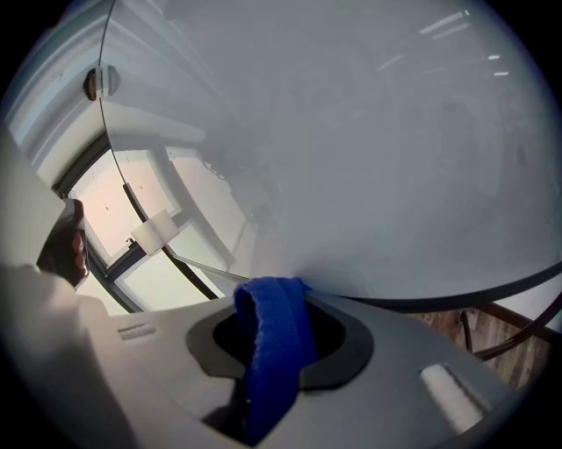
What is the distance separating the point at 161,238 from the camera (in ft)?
1.173

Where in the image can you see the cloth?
(272, 343)
